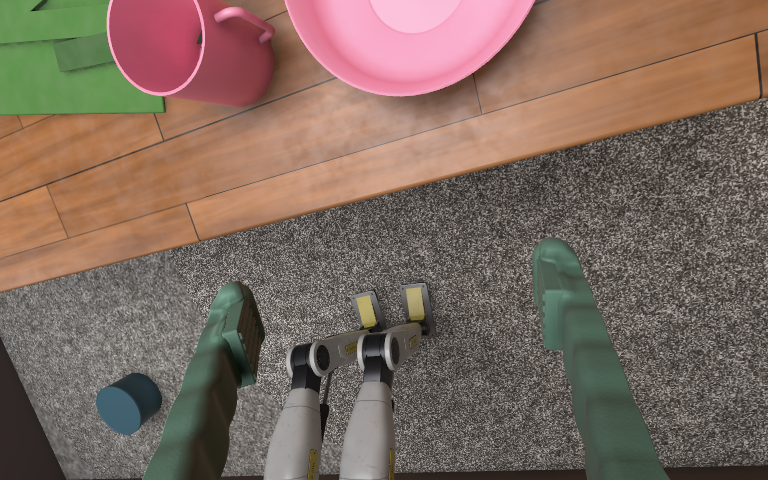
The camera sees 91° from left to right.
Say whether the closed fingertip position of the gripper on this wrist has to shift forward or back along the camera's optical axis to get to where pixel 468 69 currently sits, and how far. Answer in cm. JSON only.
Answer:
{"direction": "forward", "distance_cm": 30.3}

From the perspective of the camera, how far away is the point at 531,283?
4.371ft

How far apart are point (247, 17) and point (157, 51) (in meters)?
0.18

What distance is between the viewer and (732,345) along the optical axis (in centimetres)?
121.7

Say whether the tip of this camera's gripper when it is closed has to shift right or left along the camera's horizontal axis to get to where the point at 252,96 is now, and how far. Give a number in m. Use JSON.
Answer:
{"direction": "left", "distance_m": 0.219}

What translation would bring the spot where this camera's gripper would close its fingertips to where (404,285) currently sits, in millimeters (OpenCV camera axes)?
(74, 148, 1254)

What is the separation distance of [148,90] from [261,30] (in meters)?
0.20

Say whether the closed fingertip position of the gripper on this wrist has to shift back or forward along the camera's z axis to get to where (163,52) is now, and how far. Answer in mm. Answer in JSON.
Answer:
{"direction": "forward", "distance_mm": 404}

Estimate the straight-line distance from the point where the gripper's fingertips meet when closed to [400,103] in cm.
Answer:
47.7

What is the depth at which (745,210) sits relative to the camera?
3.693 ft

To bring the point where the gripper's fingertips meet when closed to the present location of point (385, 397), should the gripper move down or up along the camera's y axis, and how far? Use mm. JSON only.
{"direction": "down", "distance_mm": 337}

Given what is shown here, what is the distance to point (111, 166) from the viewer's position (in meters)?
0.76

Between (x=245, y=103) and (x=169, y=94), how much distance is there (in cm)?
15.1

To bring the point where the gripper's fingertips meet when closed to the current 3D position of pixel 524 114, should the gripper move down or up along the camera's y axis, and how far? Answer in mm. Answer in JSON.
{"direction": "up", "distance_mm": 205}

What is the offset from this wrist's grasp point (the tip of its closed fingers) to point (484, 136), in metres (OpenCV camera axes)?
(0.148, -0.179, 0.394)

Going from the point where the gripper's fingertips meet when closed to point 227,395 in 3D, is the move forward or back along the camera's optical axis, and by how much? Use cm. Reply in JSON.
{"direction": "back", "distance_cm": 5.0}

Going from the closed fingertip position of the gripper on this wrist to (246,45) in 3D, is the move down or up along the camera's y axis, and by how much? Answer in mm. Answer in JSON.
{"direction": "up", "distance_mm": 304}

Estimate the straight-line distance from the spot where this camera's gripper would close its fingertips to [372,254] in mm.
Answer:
1285

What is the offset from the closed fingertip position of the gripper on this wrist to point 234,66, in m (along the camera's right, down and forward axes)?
(-0.214, -0.267, 0.357)

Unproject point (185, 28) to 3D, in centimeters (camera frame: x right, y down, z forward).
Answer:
(-31.5, -33.5, 59.9)
